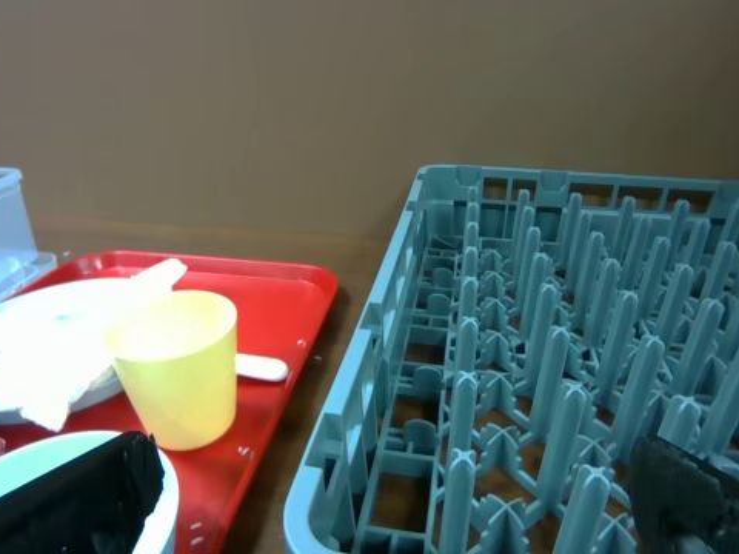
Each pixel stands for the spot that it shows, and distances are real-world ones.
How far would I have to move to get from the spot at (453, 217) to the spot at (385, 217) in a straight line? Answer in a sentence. Between the spot at (453, 217) and the spot at (385, 217), the distance is 8.8 centimeters.
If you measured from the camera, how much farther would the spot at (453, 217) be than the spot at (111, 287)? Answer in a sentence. The depth gap between the spot at (111, 287) and the farther spot at (453, 217) is 12.8 centimeters.
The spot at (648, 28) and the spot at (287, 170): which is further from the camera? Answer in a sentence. In this photo, of the spot at (648, 28) and the spot at (287, 170), the more distant one is the spot at (287, 170).
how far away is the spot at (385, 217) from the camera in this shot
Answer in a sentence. Measured from the camera, the spot at (385, 217) is 62.2 centimeters away.
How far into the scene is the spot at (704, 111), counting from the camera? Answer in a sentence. From where the picture was taken, the spot at (704, 111) is about 50.2 centimeters away.
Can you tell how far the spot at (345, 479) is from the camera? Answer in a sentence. The spot at (345, 479) sits 23.0 centimeters from the camera.
